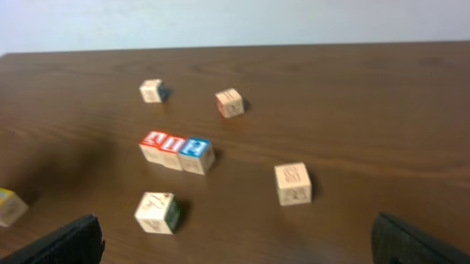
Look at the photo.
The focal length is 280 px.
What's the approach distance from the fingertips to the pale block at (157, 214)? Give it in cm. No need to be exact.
About 13 cm along the axis.
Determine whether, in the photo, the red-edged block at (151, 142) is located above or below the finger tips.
In the photo, the red-edged block at (151, 142) is above the finger tips.
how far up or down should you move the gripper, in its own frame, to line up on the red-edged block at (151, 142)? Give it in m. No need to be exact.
Go 0.08 m down.
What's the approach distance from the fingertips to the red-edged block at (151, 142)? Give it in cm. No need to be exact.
About 24 cm along the axis.
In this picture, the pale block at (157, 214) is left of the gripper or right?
It's left for the pale block at (157, 214).
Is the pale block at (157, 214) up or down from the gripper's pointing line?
Move the gripper down.
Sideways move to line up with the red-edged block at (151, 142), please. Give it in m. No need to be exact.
0.10 m left, more or less.
